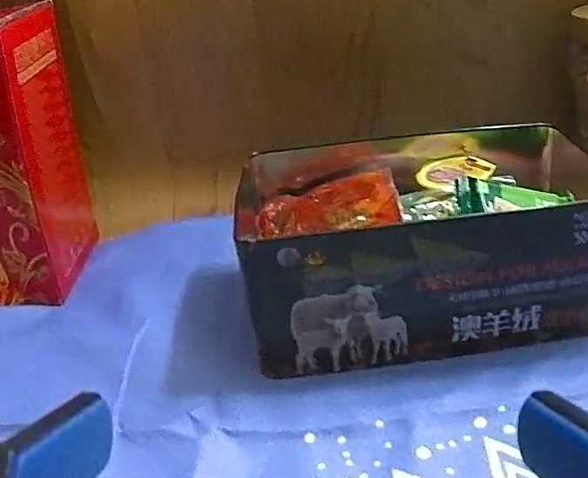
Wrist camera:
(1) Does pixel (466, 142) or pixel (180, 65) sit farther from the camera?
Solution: pixel (180, 65)
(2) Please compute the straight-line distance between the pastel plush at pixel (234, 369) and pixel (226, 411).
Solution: I can't see the pastel plush here.
